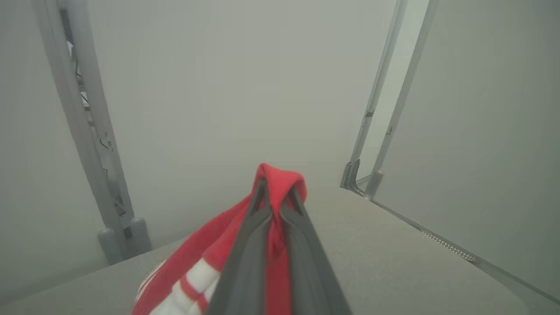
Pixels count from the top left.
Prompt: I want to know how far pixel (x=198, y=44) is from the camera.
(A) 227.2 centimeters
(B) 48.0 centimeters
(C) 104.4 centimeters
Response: (B) 48.0 centimeters

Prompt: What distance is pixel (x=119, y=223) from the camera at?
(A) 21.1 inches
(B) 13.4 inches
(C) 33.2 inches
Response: (A) 21.1 inches

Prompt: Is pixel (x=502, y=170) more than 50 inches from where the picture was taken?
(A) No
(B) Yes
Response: (A) No

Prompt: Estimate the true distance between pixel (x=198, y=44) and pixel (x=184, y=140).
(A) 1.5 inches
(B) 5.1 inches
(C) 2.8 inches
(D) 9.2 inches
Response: (D) 9.2 inches

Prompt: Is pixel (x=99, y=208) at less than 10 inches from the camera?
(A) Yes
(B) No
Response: (B) No

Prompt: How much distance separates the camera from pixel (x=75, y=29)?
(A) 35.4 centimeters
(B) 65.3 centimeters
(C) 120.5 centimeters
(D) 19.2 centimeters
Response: (A) 35.4 centimeters

